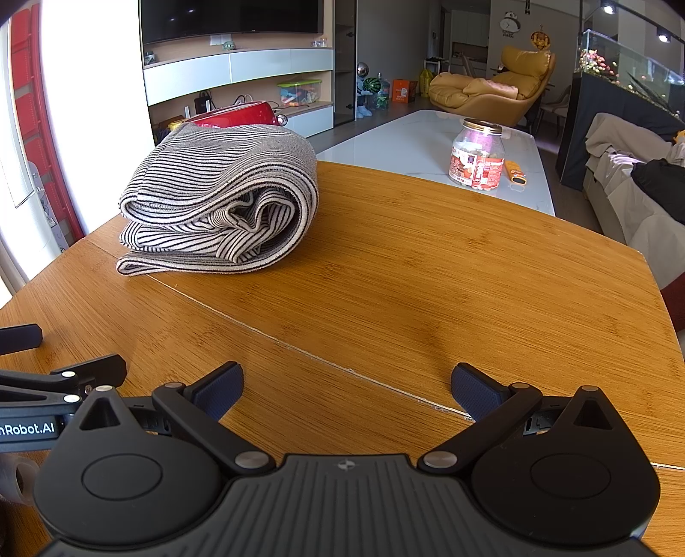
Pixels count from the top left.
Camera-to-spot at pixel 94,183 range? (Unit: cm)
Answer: 109.0
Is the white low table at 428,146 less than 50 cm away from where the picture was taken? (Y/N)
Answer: N
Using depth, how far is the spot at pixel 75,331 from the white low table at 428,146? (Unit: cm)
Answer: 94.2
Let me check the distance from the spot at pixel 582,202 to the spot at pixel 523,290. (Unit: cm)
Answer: 210.1
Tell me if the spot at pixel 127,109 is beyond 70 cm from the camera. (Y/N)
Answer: Y
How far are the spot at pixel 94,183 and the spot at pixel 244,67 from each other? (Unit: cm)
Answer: 112.4
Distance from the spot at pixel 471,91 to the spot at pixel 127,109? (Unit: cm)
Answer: 202.2
